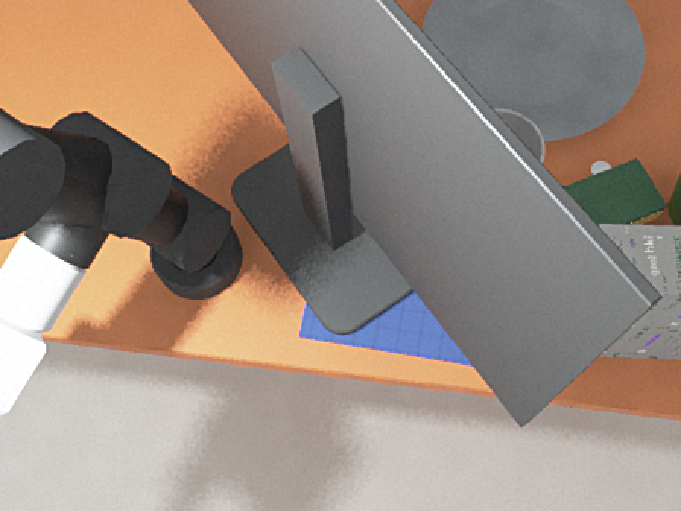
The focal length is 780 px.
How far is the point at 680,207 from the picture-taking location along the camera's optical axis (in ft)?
2.592

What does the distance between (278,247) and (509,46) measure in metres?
0.365

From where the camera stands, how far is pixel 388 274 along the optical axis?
0.808 m

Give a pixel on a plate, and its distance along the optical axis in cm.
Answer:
(540, 41), 91.3 cm

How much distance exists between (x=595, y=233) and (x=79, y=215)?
1.181 feet

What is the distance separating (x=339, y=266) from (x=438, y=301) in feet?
0.546

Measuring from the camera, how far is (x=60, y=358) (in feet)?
5.595

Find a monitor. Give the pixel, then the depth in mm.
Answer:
(379,136), 551 mm

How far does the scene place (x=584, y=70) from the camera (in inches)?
35.25

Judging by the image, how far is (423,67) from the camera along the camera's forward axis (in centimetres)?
41.7

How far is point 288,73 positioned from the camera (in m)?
0.583

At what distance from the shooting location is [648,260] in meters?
0.605

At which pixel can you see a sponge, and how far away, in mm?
(619, 195), 808 mm

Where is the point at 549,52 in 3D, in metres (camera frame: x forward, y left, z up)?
(0.907, -0.244, 0.236)

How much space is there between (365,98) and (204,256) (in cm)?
28.1

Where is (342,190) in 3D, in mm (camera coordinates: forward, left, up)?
(710, -2, 59)

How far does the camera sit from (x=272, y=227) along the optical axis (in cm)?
83.4
